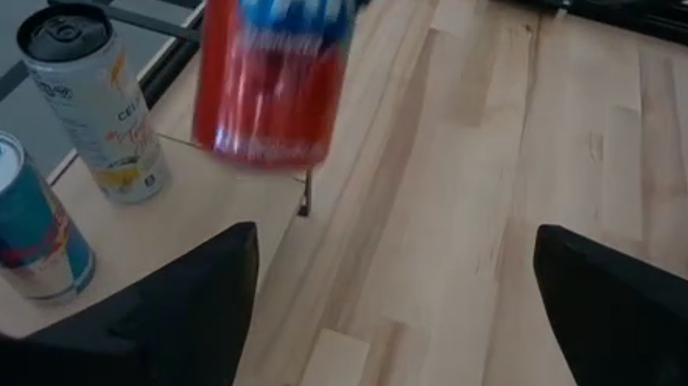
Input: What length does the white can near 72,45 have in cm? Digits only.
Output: 15.5
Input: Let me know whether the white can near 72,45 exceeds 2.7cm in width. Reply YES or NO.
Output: YES.
